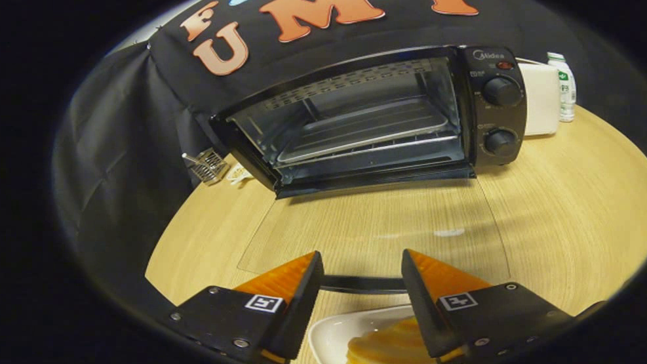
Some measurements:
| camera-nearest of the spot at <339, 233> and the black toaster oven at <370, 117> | the spot at <339, 233> |
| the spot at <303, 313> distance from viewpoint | 3.6 in |
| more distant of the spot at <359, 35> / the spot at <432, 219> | the spot at <359, 35> |
